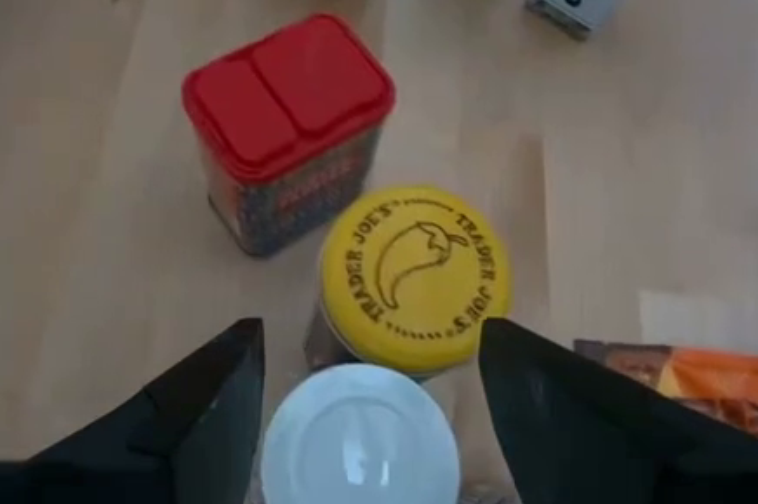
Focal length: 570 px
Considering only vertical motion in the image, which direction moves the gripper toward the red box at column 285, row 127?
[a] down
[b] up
b
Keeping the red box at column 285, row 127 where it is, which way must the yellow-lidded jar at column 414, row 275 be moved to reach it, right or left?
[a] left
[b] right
a
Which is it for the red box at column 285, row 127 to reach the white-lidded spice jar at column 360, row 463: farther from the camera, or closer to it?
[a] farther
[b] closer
b
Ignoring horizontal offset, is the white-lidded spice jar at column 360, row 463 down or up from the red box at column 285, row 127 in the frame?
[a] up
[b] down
b
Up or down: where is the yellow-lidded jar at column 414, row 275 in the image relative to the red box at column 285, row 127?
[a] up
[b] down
b
